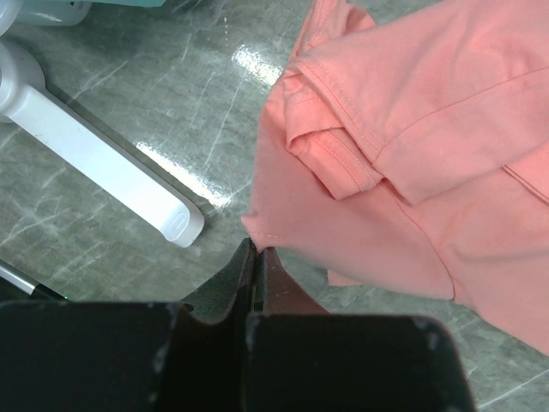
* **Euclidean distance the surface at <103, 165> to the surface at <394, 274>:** 23 cm
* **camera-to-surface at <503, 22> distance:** 22 cm
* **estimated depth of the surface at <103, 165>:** 25 cm
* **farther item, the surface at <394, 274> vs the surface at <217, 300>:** The surface at <394, 274>
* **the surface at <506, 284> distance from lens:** 28 cm
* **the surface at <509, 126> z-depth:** 24 cm
